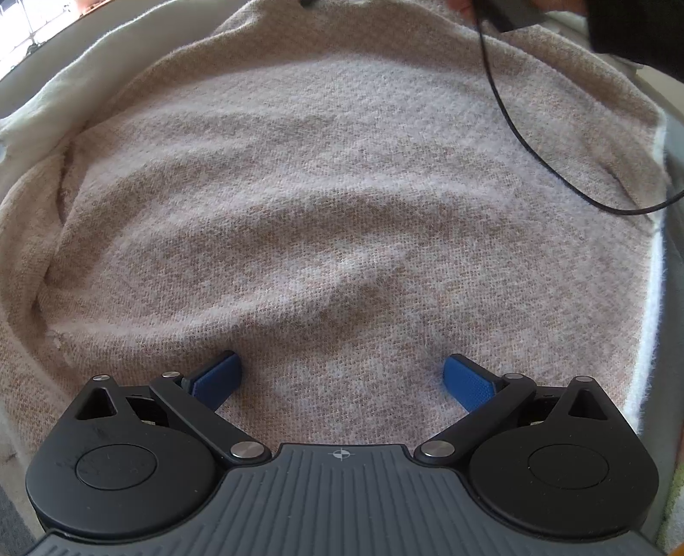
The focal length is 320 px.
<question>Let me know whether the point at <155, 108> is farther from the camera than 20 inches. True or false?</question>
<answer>False</answer>
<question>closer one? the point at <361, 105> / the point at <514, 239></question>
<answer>point at <514, 239></answer>
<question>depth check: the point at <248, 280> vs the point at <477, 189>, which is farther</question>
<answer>point at <477, 189></answer>
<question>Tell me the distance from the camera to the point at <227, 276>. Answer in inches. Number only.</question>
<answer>6.1</answer>
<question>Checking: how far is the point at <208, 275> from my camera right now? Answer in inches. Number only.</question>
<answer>6.2</answer>
